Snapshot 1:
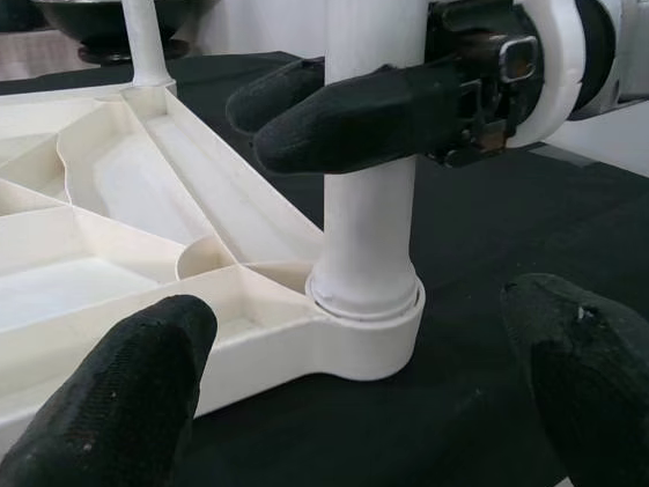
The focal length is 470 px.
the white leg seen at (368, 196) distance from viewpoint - 6.7 inches
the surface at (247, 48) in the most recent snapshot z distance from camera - 36.4 inches
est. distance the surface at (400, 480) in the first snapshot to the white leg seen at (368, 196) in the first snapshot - 4.3 inches
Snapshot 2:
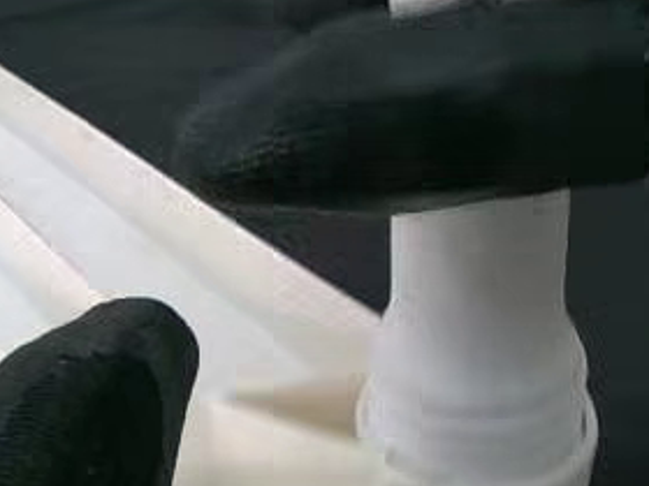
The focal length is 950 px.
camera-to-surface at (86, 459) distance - 3.0 inches
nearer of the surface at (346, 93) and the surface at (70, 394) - the surface at (70, 394)
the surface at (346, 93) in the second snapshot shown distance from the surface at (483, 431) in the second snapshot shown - 4.0 inches
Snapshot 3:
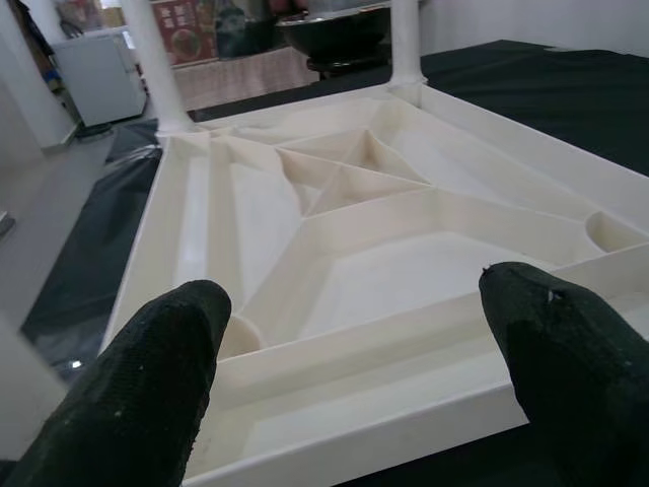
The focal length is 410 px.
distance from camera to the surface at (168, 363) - 2.8 inches
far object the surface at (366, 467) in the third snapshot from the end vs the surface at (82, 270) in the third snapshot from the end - the surface at (82, 270) in the third snapshot from the end
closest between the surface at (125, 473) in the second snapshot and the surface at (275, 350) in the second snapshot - the surface at (125, 473) in the second snapshot
